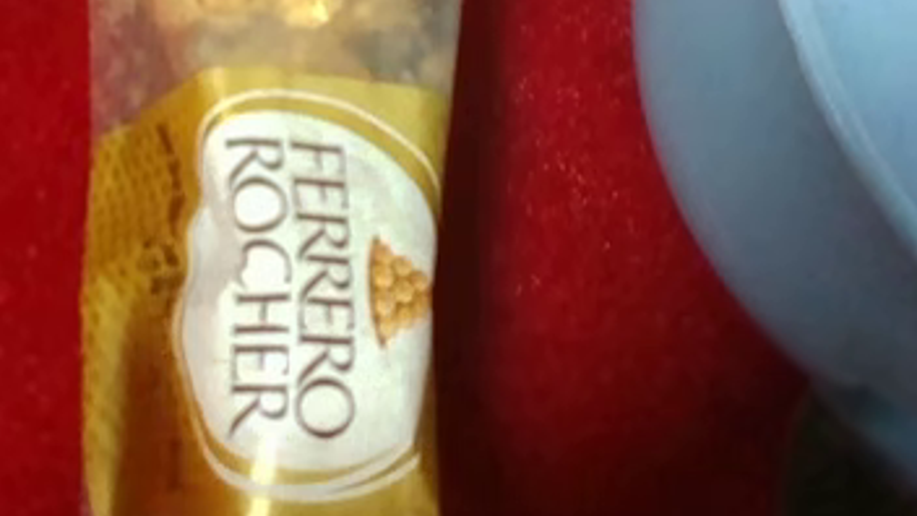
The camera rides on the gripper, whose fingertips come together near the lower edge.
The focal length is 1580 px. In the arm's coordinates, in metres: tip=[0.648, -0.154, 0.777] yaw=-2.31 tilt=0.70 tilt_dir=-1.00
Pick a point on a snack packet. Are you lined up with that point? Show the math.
Snack packet: pixel (267, 269)
Spot straight below the gripper: (311, 512)
Error right in the picture ≈ -0.005 m
Error up in the picture ≈ 0.021 m
Picture right, in the arm's axes = (cos(yaw), sin(yaw)) = (cos(-2.31), sin(-2.31)) = (-0.674, -0.739)
Picture up, in the arm's axes = (-sin(yaw), cos(yaw)) = (0.739, -0.674)
Move = error right × picture right + error up × picture up = -0.005 × (-0.674, -0.739) + 0.021 × (0.739, -0.674) = (0.019, -0.010) m
Target = tip + move = (0.648, -0.154) + (0.019, -0.010) = (0.667, -0.164) m
Distance to move = √(0.019² + (-0.010)²) = 0.021 m
Lined up (within 0.02 m)? 0.021 ≥ 0.02, so no
